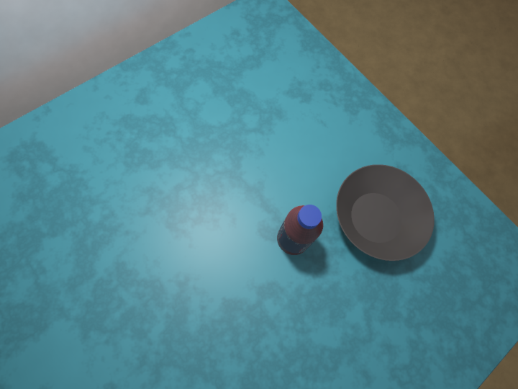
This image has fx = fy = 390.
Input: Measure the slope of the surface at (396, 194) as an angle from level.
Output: 45 degrees
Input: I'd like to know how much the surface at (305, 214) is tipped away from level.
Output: 0 degrees
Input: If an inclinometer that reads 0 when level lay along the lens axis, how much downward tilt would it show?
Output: 69 degrees
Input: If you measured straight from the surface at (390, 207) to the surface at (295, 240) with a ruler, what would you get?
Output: 20.9 cm
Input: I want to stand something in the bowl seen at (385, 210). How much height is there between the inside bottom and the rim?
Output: 3.7 cm
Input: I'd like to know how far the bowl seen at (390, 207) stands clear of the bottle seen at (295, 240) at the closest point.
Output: 3.9 cm
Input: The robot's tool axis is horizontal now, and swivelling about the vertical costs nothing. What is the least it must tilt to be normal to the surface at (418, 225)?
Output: 44 degrees
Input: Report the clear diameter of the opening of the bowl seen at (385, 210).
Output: 15.6 cm
